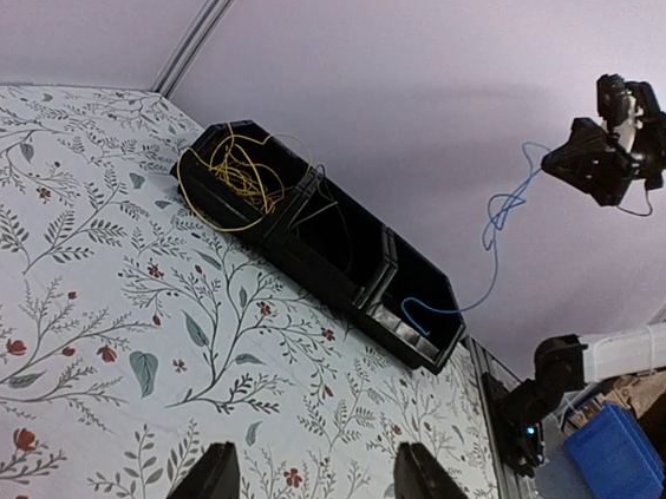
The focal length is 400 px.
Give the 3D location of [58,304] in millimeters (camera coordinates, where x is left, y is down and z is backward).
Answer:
(166, 33, -203)

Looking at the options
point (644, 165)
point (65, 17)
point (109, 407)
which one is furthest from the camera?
point (644, 165)

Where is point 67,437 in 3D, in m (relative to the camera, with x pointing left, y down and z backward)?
(0.127, 0.090, -0.150)

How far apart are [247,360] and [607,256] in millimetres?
663

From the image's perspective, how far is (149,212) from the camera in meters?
0.344

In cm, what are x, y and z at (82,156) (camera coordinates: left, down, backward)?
(24.2, -9.2, -33.1)

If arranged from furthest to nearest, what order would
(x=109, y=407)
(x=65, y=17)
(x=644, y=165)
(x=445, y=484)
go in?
(x=644, y=165), (x=65, y=17), (x=109, y=407), (x=445, y=484)

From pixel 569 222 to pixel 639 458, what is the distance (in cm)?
43.0

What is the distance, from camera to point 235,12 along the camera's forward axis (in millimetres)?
618

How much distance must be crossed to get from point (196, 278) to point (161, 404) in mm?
132

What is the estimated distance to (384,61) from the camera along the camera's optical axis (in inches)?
23.85

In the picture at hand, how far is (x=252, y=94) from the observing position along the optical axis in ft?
2.152

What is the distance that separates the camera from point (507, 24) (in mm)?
550

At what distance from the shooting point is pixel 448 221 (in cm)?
66.1

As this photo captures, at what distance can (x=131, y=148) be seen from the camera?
413 mm

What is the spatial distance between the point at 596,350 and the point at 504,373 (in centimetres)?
27.3

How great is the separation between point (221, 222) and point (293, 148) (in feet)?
0.995

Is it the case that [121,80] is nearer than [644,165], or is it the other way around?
[644,165]

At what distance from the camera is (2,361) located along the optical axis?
0.150m

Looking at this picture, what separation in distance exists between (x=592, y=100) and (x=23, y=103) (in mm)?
808

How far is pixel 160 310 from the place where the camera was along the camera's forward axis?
0.864 ft

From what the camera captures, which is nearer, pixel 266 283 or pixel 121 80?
pixel 266 283
